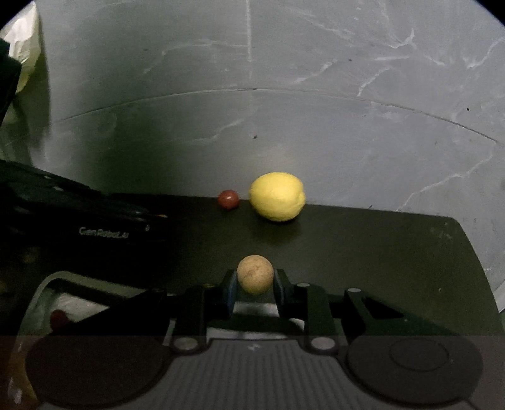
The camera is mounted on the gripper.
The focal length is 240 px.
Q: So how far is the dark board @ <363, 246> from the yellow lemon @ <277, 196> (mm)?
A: 105 mm
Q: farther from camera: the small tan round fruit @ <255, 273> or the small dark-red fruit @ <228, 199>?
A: the small dark-red fruit
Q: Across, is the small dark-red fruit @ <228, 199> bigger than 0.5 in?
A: yep
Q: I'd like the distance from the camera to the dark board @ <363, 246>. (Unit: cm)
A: 22.6 cm
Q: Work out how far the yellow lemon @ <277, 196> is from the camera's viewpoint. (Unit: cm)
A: 21.5 cm
